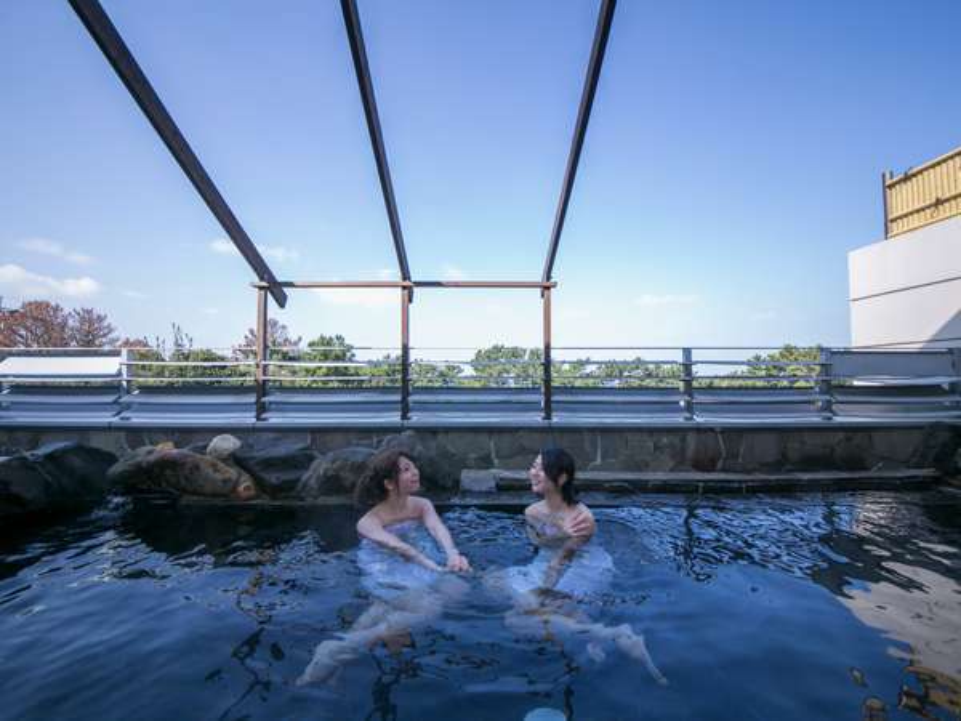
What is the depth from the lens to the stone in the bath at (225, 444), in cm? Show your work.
Edge pixels: (206, 446), (240, 446)
Real span across the view ≈ 37.4 cm
Span in the image = 240 - 206 = 34 px
Focal length ≈ 500 px
Depth = focal length * real span / span in the image = 500 * 37.4 / 34 = 550.0 cm
